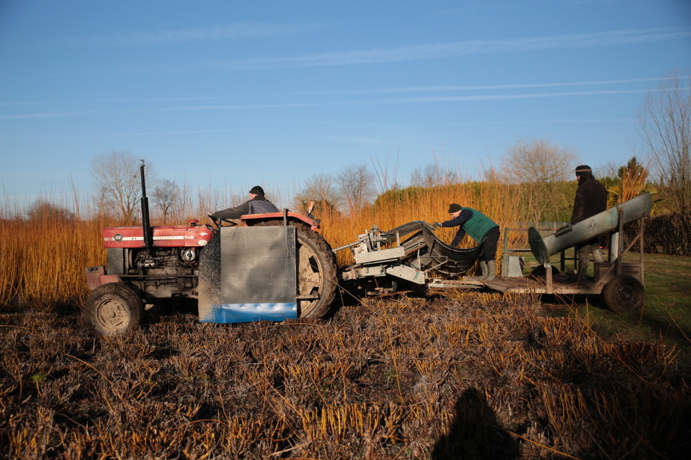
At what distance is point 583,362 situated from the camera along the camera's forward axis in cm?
351

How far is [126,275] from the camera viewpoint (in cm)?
531

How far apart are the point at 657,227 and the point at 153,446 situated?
17.2 metres

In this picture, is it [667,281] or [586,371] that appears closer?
[586,371]

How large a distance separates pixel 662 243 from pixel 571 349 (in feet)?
46.7

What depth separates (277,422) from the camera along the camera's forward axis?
2763 millimetres

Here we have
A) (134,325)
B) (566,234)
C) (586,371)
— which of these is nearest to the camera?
(586,371)

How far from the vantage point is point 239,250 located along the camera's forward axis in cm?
496

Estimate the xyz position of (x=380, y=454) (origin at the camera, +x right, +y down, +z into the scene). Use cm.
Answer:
(17, 113, 244)

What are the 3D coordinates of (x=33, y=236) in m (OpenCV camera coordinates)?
(-4.65, 0.10, 7.24)

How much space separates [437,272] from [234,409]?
396cm

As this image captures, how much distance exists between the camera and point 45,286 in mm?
6922

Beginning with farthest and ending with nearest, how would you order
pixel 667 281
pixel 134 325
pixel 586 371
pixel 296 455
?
pixel 667 281 > pixel 134 325 > pixel 586 371 > pixel 296 455

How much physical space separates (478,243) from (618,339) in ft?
7.77

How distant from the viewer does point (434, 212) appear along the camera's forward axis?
8.34 m

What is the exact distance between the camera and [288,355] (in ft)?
13.1

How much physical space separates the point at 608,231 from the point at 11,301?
812 cm

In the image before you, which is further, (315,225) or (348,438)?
(315,225)

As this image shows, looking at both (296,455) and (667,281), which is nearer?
(296,455)

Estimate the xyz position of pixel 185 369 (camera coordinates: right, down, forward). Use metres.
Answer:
(-1.24, 1.08, 3.76)

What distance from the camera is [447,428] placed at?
266cm

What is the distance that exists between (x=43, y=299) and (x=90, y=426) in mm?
4719

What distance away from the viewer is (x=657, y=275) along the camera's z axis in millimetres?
9144
